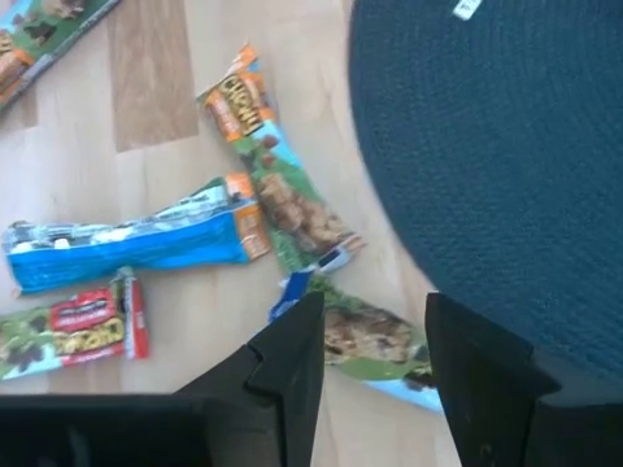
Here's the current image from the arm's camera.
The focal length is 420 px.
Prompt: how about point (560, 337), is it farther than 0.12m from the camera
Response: Yes.

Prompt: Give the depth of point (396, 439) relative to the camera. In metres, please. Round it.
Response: 0.18m.

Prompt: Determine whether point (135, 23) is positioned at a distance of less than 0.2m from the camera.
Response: No.

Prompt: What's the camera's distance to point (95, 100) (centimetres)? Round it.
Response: 24cm.

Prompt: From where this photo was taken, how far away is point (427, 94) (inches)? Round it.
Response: 8in.

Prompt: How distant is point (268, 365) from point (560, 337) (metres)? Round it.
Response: 0.17m.

